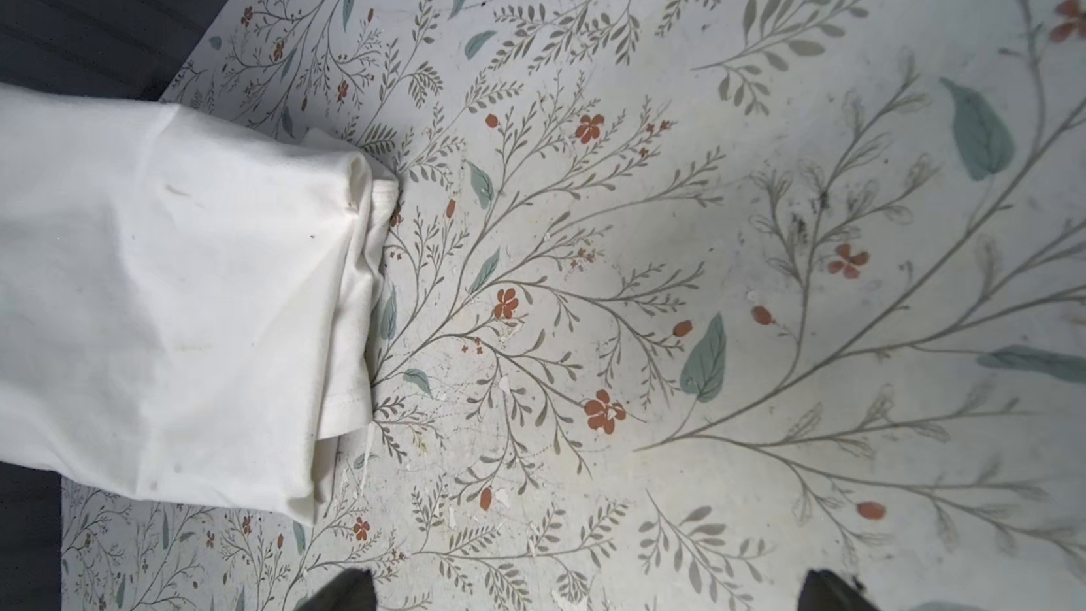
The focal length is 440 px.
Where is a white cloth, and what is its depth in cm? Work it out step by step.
Location: (181, 242)
Edges: (146, 498), (194, 111)
Size in pixels = √((194 − 146)² + (498 − 111)²) = 390 px
Actual size ≈ 21.9 cm
Depth = focal length × actual size ÷ size in pixels = 440 × 21.9 ÷ 390 = 24.7 cm
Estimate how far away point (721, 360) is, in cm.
17.4
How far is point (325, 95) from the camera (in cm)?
32.2
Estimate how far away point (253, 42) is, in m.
0.381
